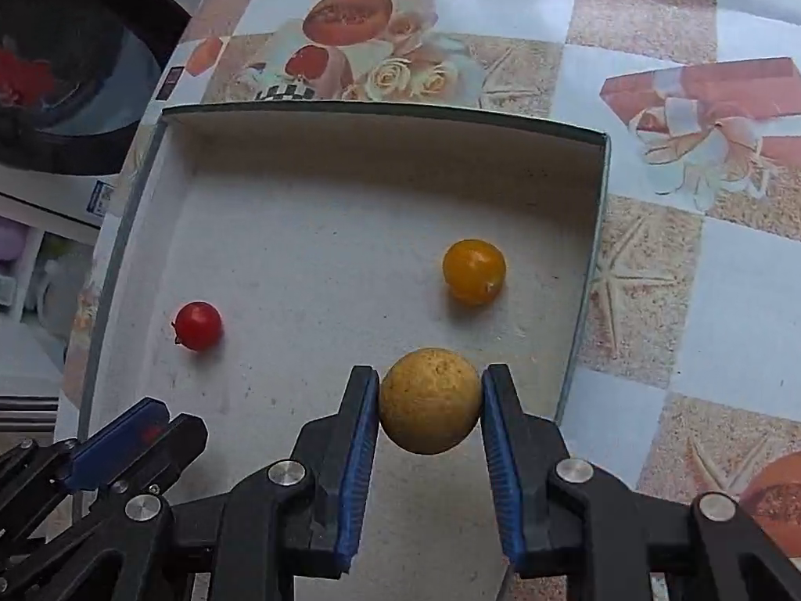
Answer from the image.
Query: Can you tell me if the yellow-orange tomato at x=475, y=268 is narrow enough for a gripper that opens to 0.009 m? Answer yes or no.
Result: no
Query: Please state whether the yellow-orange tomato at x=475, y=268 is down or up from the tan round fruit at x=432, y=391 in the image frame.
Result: up
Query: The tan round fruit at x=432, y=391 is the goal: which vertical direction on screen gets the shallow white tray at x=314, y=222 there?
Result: down
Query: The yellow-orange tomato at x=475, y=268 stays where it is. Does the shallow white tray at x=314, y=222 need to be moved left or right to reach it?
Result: right
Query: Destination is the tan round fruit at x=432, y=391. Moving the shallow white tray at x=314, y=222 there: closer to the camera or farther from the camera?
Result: closer
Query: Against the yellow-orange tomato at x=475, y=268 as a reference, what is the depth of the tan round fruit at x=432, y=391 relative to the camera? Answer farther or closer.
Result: closer
